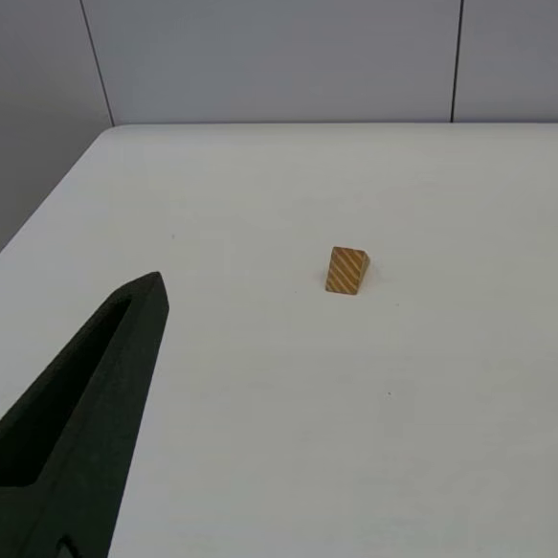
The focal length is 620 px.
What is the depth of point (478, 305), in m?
0.453
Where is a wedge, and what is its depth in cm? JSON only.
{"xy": [345, 270], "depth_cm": 46.6}
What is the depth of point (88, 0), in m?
0.638
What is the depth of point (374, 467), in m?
0.343
